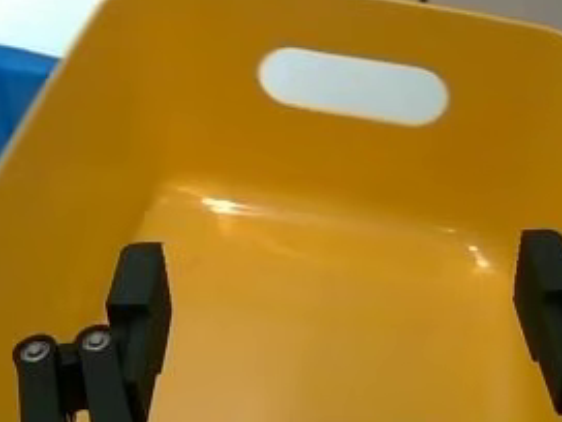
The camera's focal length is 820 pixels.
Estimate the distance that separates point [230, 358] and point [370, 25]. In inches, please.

5.7

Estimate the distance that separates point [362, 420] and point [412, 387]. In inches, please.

1.0

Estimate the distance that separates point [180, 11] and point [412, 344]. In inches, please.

6.4

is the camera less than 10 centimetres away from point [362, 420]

no

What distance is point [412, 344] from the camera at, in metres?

0.337

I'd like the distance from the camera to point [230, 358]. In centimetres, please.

33.2

